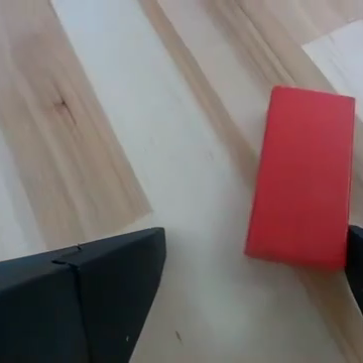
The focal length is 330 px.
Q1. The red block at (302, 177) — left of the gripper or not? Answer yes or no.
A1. No

